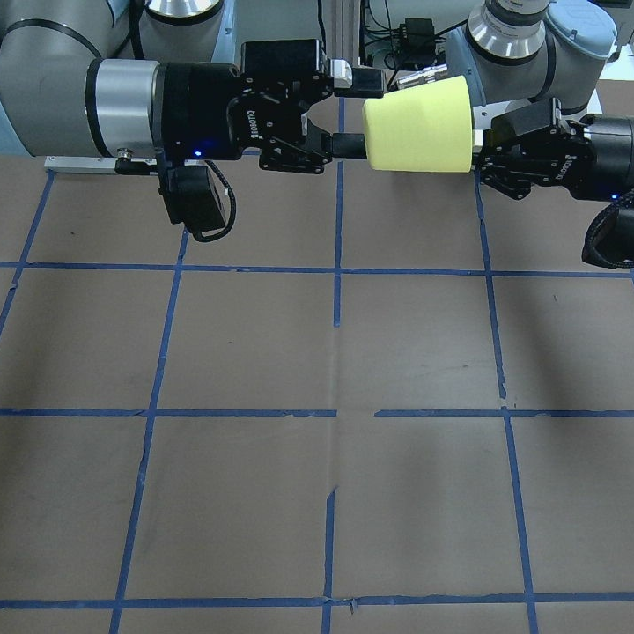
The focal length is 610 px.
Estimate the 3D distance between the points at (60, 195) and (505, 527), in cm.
87.3
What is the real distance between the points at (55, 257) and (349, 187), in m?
0.479
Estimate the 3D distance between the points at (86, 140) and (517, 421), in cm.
63.1
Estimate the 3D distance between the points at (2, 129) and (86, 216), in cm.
56.9
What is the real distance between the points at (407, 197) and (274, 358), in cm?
36.6
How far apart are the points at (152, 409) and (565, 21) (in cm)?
82.2
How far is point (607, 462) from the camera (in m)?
0.835
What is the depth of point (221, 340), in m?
0.902
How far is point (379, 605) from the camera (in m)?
0.734
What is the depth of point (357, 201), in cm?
103.7
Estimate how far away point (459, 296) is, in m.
0.955
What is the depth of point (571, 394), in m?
0.881
